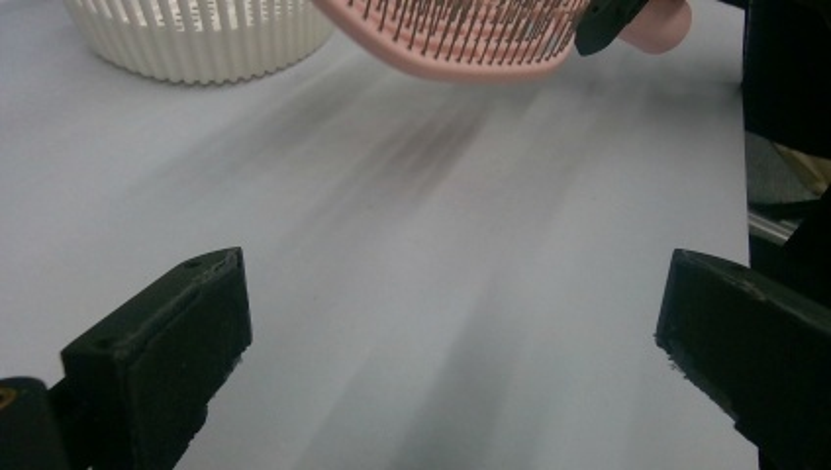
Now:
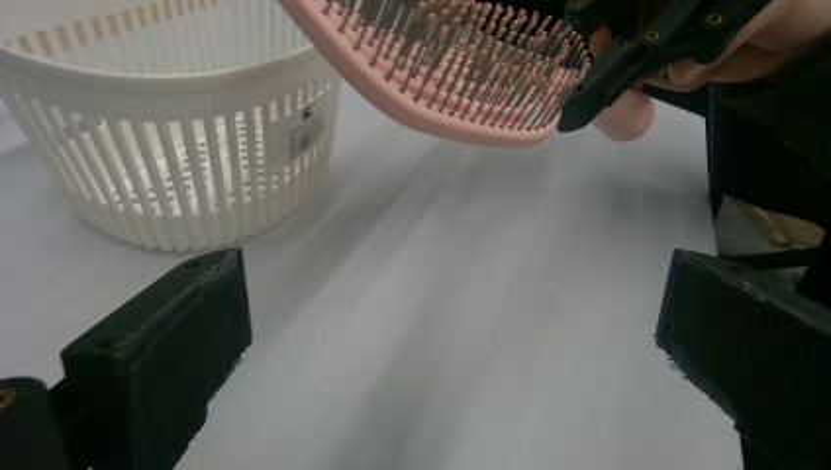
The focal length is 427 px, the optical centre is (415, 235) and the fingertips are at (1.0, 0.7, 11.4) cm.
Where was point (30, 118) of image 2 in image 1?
out of view
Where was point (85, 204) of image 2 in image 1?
[104, 26]
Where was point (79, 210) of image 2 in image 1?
[93, 41]
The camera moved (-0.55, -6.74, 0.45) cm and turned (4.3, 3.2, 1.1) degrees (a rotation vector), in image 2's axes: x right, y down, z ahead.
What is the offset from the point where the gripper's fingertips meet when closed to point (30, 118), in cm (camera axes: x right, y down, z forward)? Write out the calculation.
Same point in image 1: out of view, so can't triangulate
Depth: about 16.1 cm
Right of the camera: about -14.7 cm
Down from the camera: about -4.5 cm
Offset = (right, down, depth) - fingertips = (-14.7, -4.5, 16.1) - (1.0, 0.7, 11.4) = (-15.7, -5.2, 4.7) cm
If I closed now, would that point be between the fingertips? no
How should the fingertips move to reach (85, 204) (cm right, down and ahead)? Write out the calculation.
Same point in image 1: (104, 26)
Lens distortion: small
Without the rotation = (104, 26) rotated by (-4.3, -3.2, -1.1) degrees = (73, 63)
Shift in y = 63 - 204 = -141 px
Pixels from centre = 63 - 235 = -172 px
Depth = (focal length * move down - pixels from centre * move ahead) / shift = (427 * (-6.74) - (-172) * 0.45) / (-141) = (-2877.98 - (-77.4)) / (-141) = -2800.58 / (-141) = 19.9 cm
Right of the camera: about -15.6 cm
Down from the camera: about -1.4 cm
Offset = (right, down, depth) - fingertips = (-15.6, -1.4, 19.9) - (1.0, 0.7, 11.4) = (-16.6, -2.1, 8.5) cm
If I closed now, would that point be between the fingertips? no
